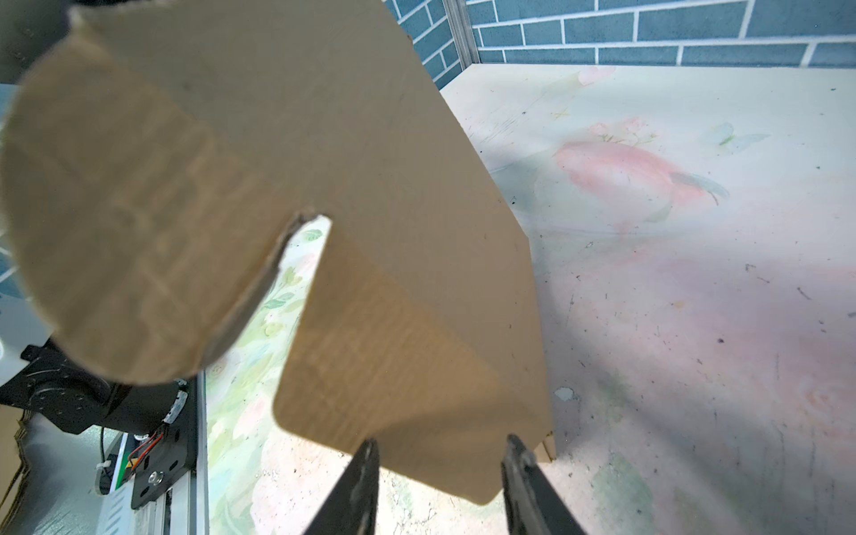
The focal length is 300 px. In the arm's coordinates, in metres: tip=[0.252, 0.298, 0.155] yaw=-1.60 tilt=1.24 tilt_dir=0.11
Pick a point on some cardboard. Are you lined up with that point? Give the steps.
Cardboard: pixel (188, 136)
Where the gripper would land if it went straight down: (519, 514)
Gap right in the image ≈ -0.007 m
Gap up in the image ≈ 0.025 m
Image right, in the arm's axes = (cos(yaw), sin(yaw)) = (cos(-1.60), sin(-1.60)) = (-0.029, -1.000)
Image up, in the arm's axes = (-sin(yaw), cos(yaw)) = (1.000, -0.029)
Move = gap right · image right + gap up · image up = -0.007 · (-0.029, -1.000) + 0.025 · (1.000, -0.029) = (0.025, 0.006) m
New position = tip + move = (0.252, 0.298) + (0.025, 0.006) = (0.277, 0.304) m
Length of the move = √(0.025² + 0.006²) = 0.026 m
Lined up (within 0.02 m)? 0.026 ≥ 0.02, so no
